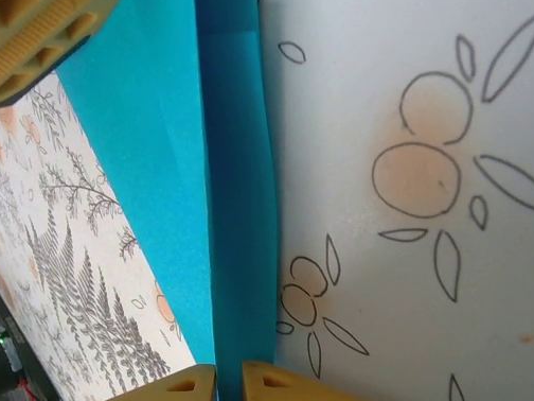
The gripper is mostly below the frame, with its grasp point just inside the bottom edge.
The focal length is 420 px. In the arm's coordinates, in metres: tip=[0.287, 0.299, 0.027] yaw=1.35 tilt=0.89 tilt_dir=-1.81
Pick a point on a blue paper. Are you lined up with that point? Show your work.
Blue paper: at (196, 271)
Going straight down, the gripper lands at: (268, 358)
Offset right in the image ≈ -0.019 m
Offset up in the image ≈ 0.018 m
Image right, in the arm's axes = (cos(yaw), sin(yaw)) = (cos(1.35), sin(1.35)) = (0.219, 0.976)
Image up, in the arm's axes = (-sin(yaw), cos(yaw)) = (-0.976, 0.219)
Move = offset right × image right + offset up × image up = -0.019 × (0.219, 0.976) + 0.018 × (-0.976, 0.219) = (-0.022, -0.015) m
Goal = tip + move = (0.287, 0.299) + (-0.022, -0.015) = (0.265, 0.284) m
Distance to move = √((-0.022)² + (-0.015)²) = 0.027 m
Lined up (within 0.02 m)? 0.027 ≥ 0.02, so no
